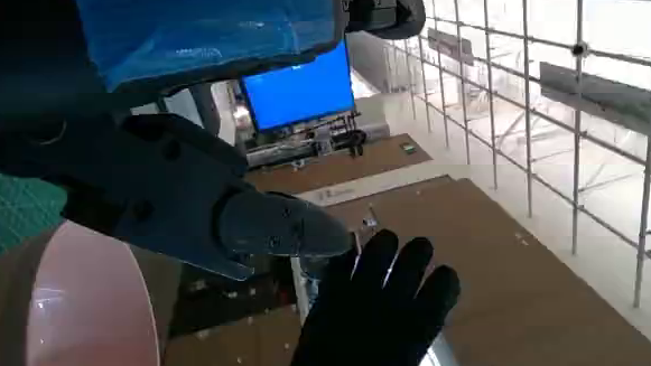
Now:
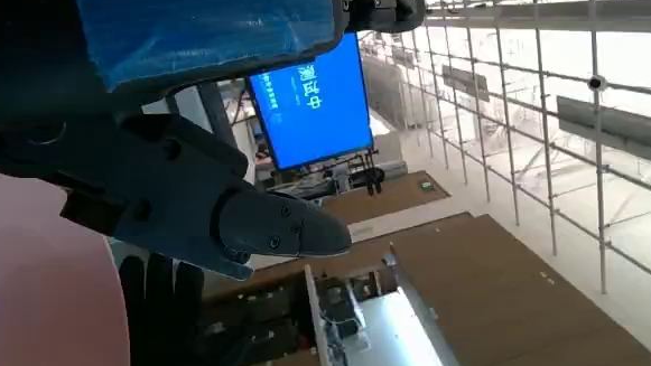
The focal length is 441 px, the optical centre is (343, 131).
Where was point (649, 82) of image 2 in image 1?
[631, 50]
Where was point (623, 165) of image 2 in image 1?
[600, 131]
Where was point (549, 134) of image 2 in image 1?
[531, 100]
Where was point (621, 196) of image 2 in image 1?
[596, 162]
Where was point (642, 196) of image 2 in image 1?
[616, 162]
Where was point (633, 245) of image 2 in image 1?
[605, 209]
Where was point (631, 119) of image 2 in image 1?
[611, 86]
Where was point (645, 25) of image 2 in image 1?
out of view
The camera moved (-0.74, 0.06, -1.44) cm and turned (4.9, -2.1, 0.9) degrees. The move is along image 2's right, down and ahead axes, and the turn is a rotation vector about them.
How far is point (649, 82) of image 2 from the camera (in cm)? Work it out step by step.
Match in image 1: (631, 50)
Lens distortion: small
With the camera's turn undone = (631, 50) rotated by (-4.9, 2.1, -0.9) degrees = (650, 82)
Parallax in x = 650 - 649 = 1 px, too small to triangulate
Depth by eye: about 257.1 cm
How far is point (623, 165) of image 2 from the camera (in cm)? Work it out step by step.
Match in image 1: (600, 131)
Lens distortion: small
With the camera's turn undone = (600, 131) rotated by (-4.9, 2.1, -0.9) degrees = (623, 165)
Parallax in x = 623 - 623 = 0 px, too small to triangulate
Depth by eye: about 294.3 cm
